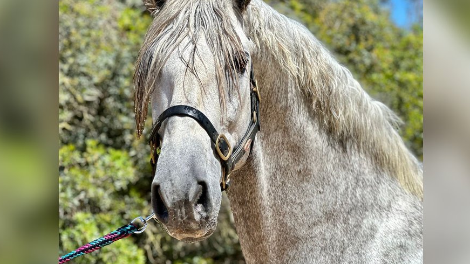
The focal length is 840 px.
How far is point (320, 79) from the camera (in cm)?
199.9
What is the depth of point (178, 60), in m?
1.800
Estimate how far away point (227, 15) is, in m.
1.875
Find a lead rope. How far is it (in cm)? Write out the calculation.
Pixel: (109, 238)
Edge pixels: (59, 262), (154, 217)
Apparent span = sqrt((154 - 59)^2 + (262 - 217)^2) = 105 px
Actual span ≈ 24.0 cm
Distance = focal length * actual span / apparent span = 840 * 24.0 / 105 = 192.0 cm
